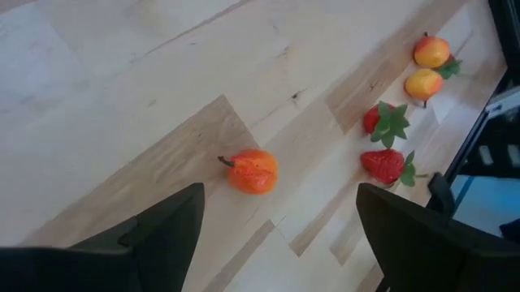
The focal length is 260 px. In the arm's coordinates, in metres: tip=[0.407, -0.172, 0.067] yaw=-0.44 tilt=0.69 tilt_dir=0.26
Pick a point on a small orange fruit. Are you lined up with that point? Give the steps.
Small orange fruit: at (253, 171)
Where the gripper would land, going straight down: (218, 185)
Error right in the image ≈ 0.011 m
Error up in the image ≈ 0.009 m
Image right, in the arm's axes = (cos(yaw), sin(yaw)) = (cos(-0.44), sin(-0.44)) = (0.905, -0.426)
Image up, in the arm's axes = (-sin(yaw), cos(yaw)) = (0.426, 0.905)
Move = error right × image right + error up × image up = 0.011 × (0.905, -0.426) + 0.009 × (0.426, 0.905) = (0.014, 0.003) m
New position = tip + move = (0.407, -0.172) + (0.014, 0.003) = (0.421, -0.169) m
Length of the move = √(0.014² + 0.003²) = 0.014 m
Lined up (within 0.02 m)? 0.014 < 0.02, so yes
